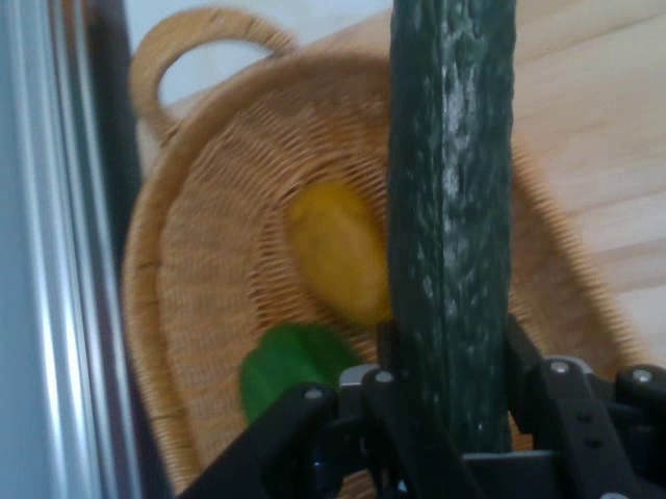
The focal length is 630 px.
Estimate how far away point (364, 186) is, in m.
0.386
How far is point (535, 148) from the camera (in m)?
0.360
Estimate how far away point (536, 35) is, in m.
0.365
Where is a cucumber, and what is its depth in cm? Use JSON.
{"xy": [453, 207], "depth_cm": 15.7}
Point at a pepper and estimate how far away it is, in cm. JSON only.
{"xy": [291, 364], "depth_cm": 35.1}
